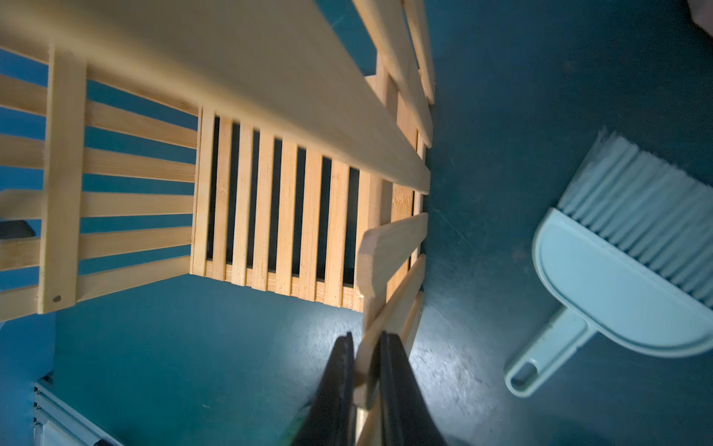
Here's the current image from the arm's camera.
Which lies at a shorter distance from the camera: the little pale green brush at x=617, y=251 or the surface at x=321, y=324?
the little pale green brush at x=617, y=251
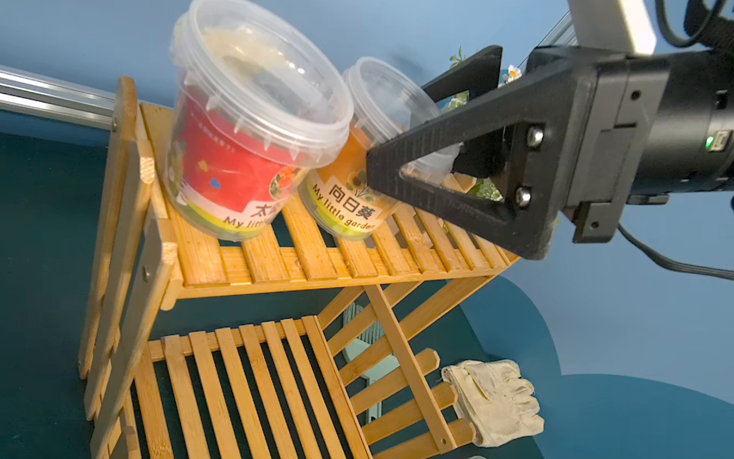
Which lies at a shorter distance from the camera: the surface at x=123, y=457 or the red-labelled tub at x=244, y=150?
the red-labelled tub at x=244, y=150
